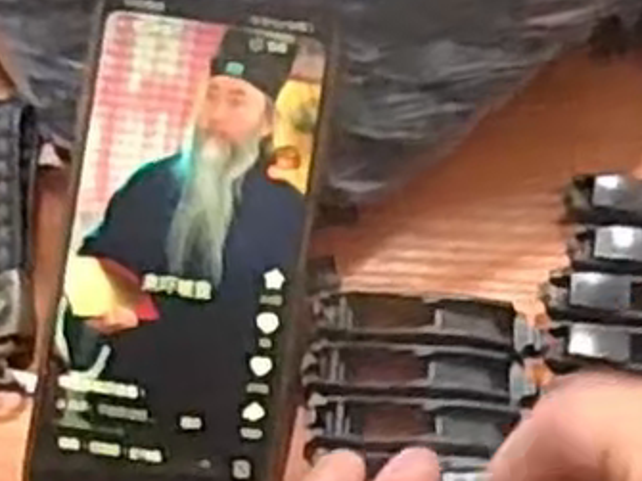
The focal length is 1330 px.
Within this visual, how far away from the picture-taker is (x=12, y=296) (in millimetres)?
440

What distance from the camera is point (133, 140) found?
426mm

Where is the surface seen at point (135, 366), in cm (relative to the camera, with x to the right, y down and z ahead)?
(-5.8, 4.0, 42.0)

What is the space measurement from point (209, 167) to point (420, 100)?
0.073 meters

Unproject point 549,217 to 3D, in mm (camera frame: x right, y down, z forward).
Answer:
(82, -8, 471)

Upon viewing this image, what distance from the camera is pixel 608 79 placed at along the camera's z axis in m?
0.507

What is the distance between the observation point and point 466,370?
434mm

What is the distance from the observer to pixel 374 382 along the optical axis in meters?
0.435

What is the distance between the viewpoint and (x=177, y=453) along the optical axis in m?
0.417

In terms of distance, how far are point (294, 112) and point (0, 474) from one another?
0.490ft

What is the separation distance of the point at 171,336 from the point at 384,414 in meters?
0.074

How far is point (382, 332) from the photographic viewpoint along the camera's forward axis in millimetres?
436

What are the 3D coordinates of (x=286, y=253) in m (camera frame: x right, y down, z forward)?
(-0.011, 0.004, 0.420)

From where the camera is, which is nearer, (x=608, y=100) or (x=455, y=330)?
(x=455, y=330)

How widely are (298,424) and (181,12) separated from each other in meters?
0.138

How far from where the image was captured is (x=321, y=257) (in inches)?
17.90

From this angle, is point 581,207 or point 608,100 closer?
point 581,207

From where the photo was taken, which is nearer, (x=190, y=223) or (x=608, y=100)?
(x=190, y=223)

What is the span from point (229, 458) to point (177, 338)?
0.041 m

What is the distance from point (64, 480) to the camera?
421 millimetres

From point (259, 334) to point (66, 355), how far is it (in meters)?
0.062
